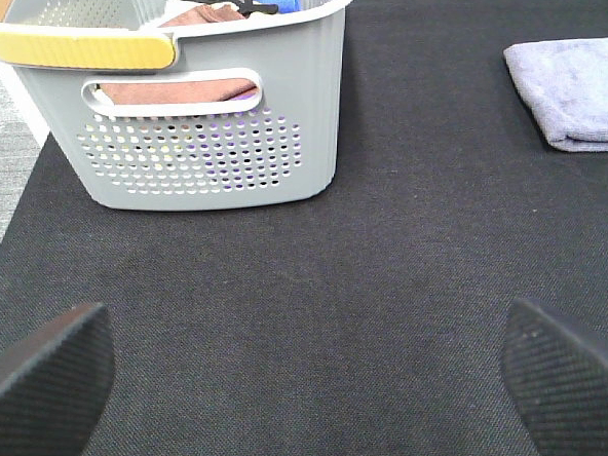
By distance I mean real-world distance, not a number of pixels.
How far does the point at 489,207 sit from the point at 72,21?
40.4 centimetres

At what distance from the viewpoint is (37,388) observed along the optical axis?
0.087m

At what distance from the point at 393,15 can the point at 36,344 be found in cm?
62.9

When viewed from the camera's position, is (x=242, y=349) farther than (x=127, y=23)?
No

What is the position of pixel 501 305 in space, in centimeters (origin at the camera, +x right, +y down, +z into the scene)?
(14.8, 5.8, 38.4)

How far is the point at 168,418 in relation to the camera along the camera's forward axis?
13.62 inches

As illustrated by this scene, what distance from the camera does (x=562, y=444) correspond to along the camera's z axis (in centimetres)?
9.7

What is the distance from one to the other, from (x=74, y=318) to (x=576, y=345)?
0.093 meters

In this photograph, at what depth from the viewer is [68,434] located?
0.098 meters

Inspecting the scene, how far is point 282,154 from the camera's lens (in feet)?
1.291

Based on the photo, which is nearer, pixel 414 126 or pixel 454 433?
pixel 454 433

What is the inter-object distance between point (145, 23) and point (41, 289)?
34.3 cm

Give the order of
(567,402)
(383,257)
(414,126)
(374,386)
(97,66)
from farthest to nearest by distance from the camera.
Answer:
(414,126)
(383,257)
(374,386)
(97,66)
(567,402)

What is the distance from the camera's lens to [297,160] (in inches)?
15.89

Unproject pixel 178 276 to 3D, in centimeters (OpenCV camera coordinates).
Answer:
(-10.1, 3.9, 41.2)

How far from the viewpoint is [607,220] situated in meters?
0.426

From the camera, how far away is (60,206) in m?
0.463

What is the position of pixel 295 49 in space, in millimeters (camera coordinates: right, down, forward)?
(-5, -111, 312)

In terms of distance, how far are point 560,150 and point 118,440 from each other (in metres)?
0.440

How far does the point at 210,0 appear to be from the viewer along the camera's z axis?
1.834 feet

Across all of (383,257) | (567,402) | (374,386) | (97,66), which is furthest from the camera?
(383,257)

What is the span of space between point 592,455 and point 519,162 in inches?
16.58

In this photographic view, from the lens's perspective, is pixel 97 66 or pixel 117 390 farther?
pixel 117 390
